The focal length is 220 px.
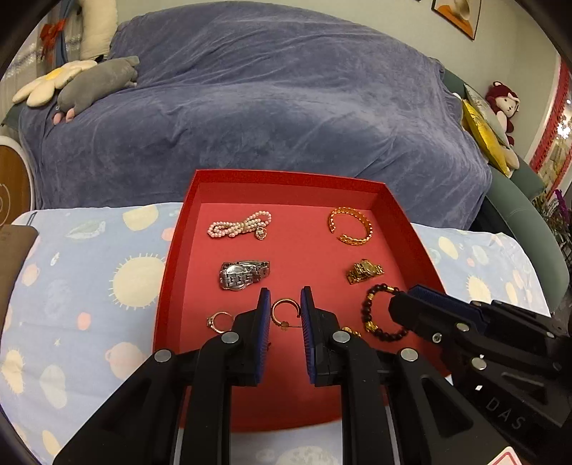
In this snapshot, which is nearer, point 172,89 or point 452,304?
point 452,304

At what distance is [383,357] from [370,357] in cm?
1.0

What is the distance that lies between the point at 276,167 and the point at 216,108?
0.853 feet

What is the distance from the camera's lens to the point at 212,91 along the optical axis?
2.032 ft

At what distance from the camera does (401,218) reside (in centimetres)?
23.7

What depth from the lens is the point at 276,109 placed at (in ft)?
1.87

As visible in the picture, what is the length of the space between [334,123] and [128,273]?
2.115ft

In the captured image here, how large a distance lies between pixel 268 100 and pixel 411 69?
1.00 meters

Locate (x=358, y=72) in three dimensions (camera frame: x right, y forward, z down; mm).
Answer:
(339, 794, -801)

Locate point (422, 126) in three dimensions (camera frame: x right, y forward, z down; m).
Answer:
(0.607, 0.761, -0.512)

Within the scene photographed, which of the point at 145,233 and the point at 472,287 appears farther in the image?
the point at 472,287

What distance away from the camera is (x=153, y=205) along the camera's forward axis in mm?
244

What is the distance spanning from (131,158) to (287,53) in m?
0.77

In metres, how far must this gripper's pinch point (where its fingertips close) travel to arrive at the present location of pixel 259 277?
0.07

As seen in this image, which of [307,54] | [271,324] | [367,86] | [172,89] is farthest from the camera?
[367,86]

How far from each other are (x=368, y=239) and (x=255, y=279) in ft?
0.47

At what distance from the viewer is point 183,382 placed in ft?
0.21

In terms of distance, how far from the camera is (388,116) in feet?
2.40

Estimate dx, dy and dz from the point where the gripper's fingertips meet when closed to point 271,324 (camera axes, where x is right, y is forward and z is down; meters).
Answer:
(-0.013, 0.052, 0.038)

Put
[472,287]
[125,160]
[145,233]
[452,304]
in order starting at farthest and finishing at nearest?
[125,160] > [472,287] > [145,233] > [452,304]

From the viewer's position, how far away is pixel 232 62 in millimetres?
701

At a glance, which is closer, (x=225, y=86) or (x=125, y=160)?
(x=125, y=160)

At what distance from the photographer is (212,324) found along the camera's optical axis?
16.7 cm

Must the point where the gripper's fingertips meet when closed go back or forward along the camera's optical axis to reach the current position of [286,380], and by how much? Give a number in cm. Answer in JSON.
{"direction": "forward", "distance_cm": 2.0}

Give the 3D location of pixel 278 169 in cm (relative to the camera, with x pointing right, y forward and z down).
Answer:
(-2.6, 64.1, -21.4)

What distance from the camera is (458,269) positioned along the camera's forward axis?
26.4cm

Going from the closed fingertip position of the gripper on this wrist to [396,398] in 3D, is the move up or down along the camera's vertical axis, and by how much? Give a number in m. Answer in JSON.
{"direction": "down", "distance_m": 0.019}
